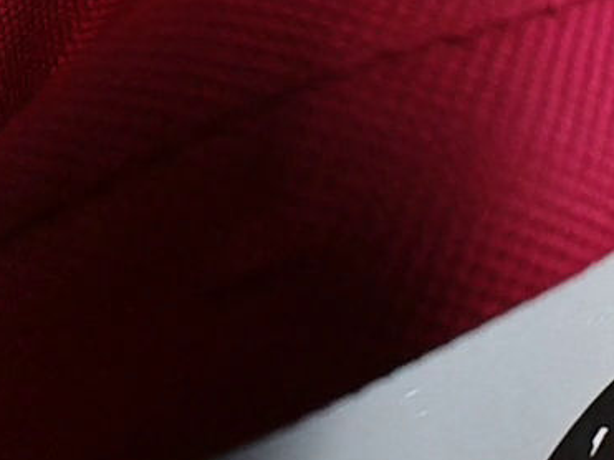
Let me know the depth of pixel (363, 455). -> 7.5 cm
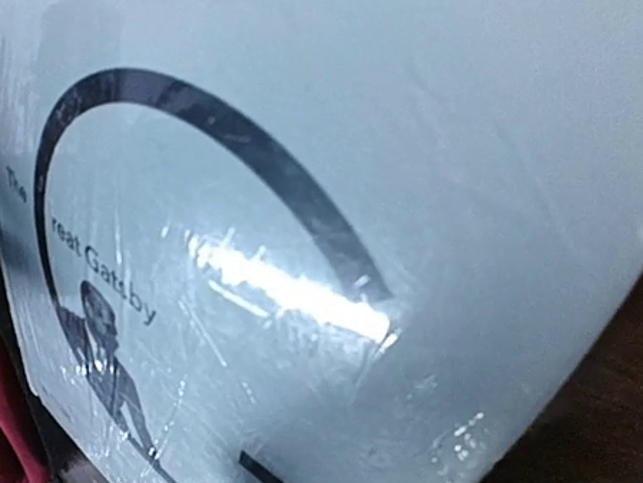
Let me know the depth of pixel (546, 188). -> 5.3 cm
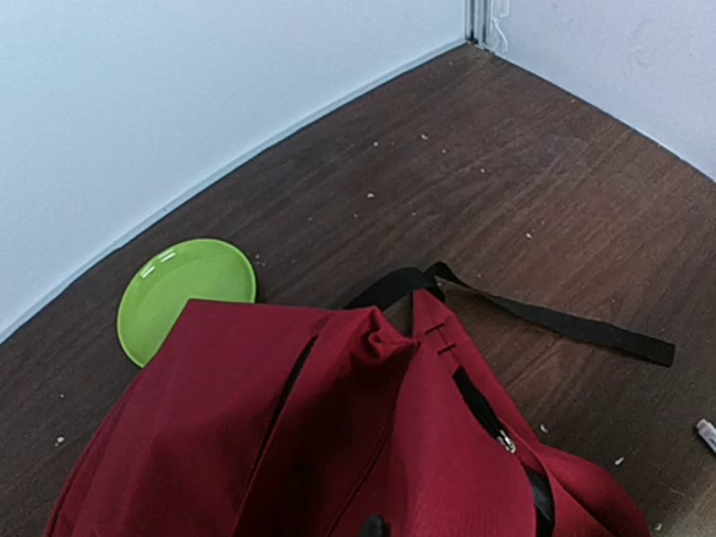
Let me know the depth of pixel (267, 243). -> 50.4 cm
